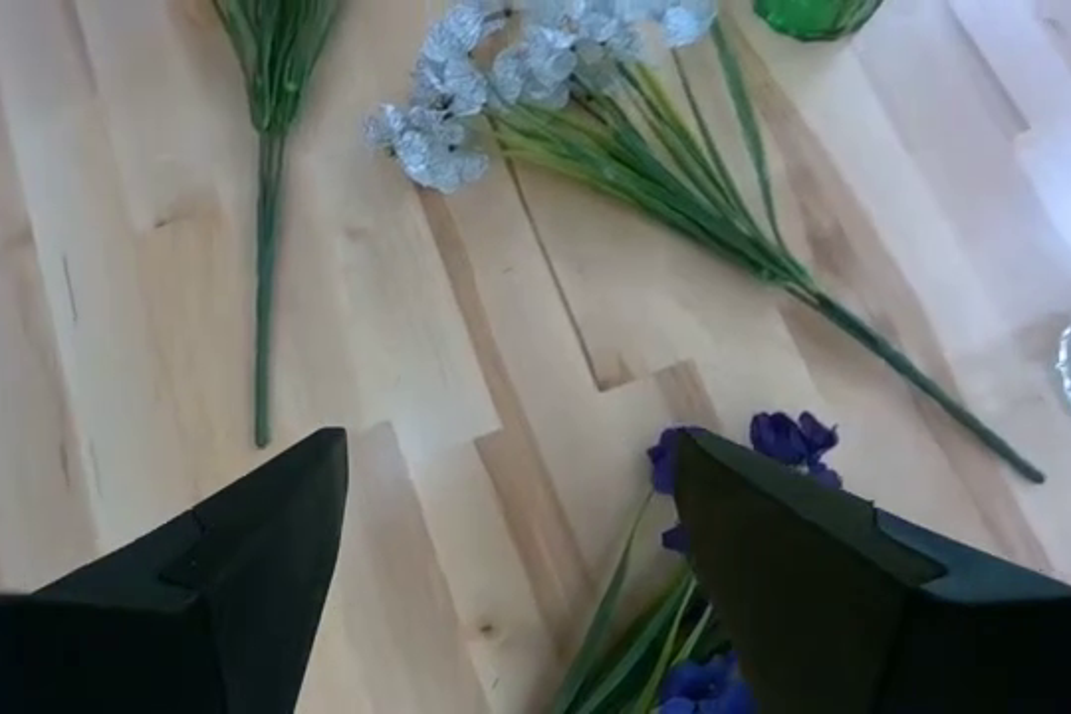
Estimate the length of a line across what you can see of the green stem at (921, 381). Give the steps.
Real span ~ 12.2 cm
Opposite edges: (805, 290), (1043, 478)
Span in the image = sqrt((1043 - 805)**2 + (478 - 290)**2) = 303 px
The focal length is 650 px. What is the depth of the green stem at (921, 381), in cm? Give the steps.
Depth = focal length * real span / span in the image = 650 * 12.2 / 303 = 26.2 cm
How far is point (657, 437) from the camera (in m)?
0.271
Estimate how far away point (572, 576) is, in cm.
26.1
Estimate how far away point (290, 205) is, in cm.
30.0
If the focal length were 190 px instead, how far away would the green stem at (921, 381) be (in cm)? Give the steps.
Depth = focal length * real span / span in the image = 190 * 12.2 / 303 = 7.7 cm
